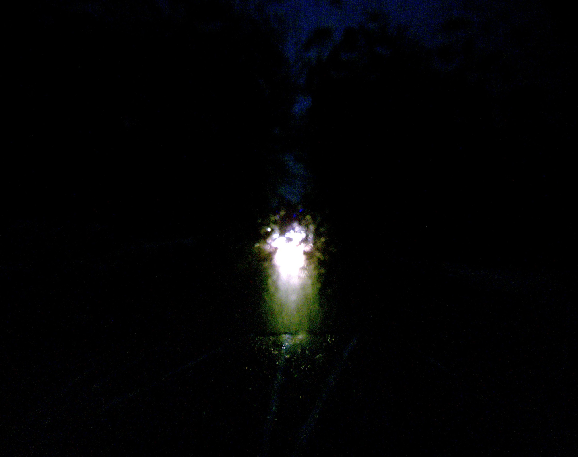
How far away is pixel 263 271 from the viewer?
27.6 ft

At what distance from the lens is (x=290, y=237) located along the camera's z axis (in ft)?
62.9

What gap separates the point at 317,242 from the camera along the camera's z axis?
23629mm

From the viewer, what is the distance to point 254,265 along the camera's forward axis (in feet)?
32.6

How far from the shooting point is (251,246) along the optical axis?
13.4 metres

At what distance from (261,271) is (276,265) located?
4.53ft

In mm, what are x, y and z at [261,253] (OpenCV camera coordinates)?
(-1955, 1538, 13872)

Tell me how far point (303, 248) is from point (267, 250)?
132 inches

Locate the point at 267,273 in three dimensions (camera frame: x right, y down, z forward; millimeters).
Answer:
(-889, 1679, 7916)

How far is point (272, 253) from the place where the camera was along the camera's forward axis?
591 inches

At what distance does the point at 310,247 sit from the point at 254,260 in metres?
8.49

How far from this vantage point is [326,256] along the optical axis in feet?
41.4

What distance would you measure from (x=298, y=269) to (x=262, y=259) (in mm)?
3616

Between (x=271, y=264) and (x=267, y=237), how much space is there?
680 inches

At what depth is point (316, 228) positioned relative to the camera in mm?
71556

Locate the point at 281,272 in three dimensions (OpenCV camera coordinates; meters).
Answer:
(-0.36, 1.64, 8.05)

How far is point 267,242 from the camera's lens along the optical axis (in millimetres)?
25506
